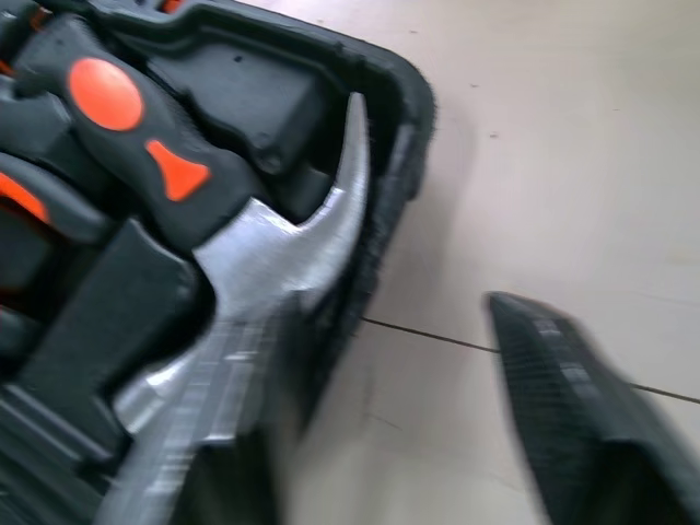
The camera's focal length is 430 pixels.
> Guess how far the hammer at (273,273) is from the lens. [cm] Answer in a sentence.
Relative to the camera, the hammer at (273,273) sits at a depth of 10.0 centimetres.
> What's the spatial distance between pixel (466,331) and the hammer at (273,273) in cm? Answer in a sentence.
The hammer at (273,273) lies at a distance from pixel (466,331) of about 5.0 centimetres.
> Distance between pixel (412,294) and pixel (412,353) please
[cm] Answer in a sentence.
The distance separating pixel (412,294) and pixel (412,353) is roughly 1.6 centimetres.
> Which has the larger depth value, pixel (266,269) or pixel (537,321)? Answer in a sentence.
Of pixel (266,269) and pixel (537,321), the more remote from the camera is pixel (266,269).
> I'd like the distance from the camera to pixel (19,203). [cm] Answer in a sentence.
The camera depth at pixel (19,203) is 11.9 centimetres.
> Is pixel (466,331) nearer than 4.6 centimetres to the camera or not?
nope
